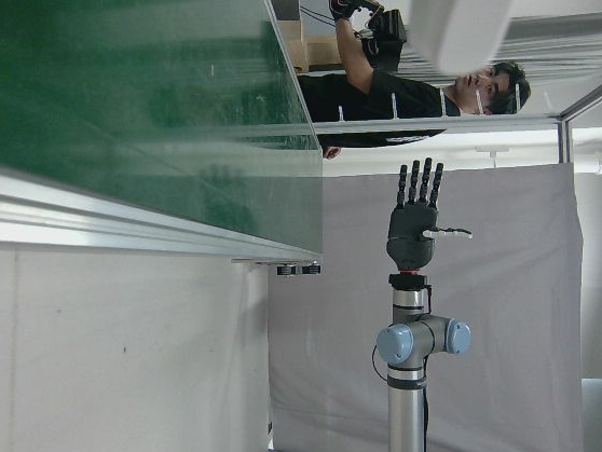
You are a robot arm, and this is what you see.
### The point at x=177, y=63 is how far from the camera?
10.3 in

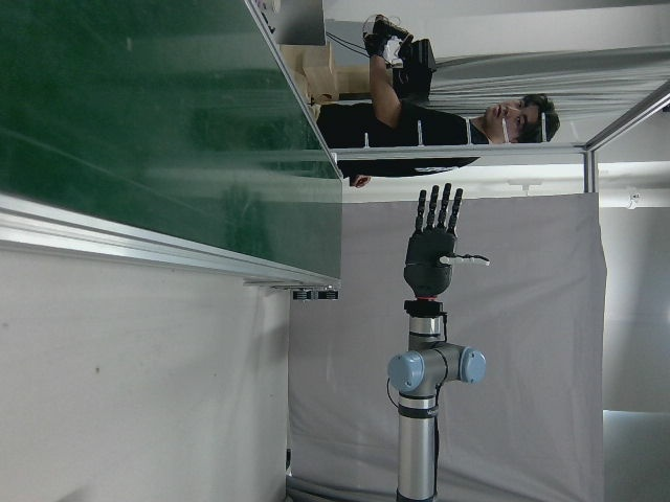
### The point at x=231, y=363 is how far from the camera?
40.7 in

